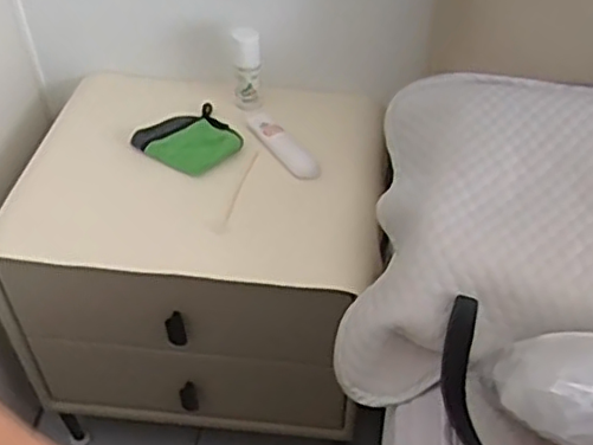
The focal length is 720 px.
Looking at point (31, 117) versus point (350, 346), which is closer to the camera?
point (350, 346)

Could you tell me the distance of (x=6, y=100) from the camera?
114.1 cm

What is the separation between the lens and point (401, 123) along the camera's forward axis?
35.45 inches

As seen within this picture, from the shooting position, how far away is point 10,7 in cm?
108.3

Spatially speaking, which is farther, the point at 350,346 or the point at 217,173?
the point at 217,173

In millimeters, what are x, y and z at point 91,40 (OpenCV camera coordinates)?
(-312, -277, 1128)

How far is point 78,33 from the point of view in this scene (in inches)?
44.22

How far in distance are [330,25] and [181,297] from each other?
47.6cm

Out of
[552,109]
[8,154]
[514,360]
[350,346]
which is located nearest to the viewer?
[514,360]

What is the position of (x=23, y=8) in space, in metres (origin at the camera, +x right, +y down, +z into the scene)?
(-0.400, -0.313, 1.093)

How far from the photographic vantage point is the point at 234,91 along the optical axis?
1.07m

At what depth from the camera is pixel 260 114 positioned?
104.6cm

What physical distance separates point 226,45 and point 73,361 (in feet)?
1.63

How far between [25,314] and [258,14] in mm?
545

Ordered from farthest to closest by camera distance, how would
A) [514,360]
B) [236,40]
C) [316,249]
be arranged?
[236,40] → [316,249] → [514,360]

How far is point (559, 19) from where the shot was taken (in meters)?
0.97

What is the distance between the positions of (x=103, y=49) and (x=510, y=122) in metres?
0.65

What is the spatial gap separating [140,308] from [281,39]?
47.1 cm

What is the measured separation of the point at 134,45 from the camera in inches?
44.22

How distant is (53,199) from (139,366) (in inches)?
10.26

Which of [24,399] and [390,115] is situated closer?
[390,115]

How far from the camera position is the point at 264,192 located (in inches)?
37.30

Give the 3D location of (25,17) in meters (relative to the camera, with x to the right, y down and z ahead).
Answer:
(-0.401, -0.303, 1.103)
